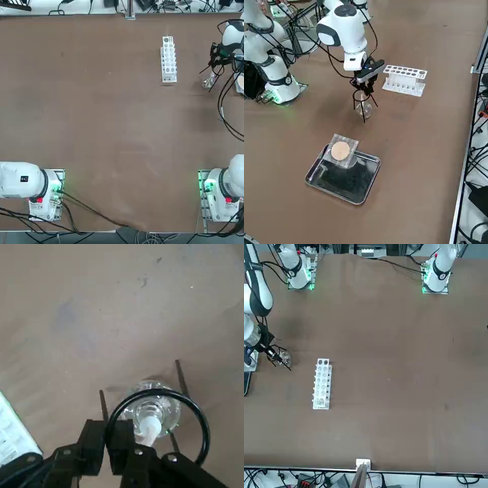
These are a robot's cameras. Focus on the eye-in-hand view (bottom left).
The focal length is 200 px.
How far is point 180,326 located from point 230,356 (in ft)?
0.27

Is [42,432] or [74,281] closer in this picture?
[74,281]

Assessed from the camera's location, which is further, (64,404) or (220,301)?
(64,404)

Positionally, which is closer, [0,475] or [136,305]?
[0,475]

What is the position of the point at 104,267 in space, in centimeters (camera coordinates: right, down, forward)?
(-2.6, -13.9, 27.8)

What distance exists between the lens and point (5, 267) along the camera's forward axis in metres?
0.30

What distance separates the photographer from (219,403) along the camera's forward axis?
283 mm

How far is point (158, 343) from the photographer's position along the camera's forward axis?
0.28 meters

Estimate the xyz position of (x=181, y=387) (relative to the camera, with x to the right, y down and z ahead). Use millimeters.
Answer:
(86, 32, 287)

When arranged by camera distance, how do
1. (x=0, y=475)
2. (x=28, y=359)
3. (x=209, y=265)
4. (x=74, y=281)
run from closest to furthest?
(x=0, y=475), (x=209, y=265), (x=74, y=281), (x=28, y=359)

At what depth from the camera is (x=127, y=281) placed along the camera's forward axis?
276 mm

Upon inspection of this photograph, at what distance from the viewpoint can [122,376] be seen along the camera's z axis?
11.66 inches

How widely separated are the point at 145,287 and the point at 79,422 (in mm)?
228

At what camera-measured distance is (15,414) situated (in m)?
0.33

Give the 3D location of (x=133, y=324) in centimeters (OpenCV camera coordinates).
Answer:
(1.7, -6.0, 28.3)

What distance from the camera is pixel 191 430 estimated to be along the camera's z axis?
29.3 centimetres

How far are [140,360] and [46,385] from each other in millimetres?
157

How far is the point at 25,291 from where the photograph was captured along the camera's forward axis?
298 millimetres

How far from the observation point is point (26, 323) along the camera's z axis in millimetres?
305

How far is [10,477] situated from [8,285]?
1.000ft

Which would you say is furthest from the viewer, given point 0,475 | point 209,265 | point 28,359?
point 28,359

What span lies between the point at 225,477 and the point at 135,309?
0.947 ft

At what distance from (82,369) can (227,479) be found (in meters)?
0.28
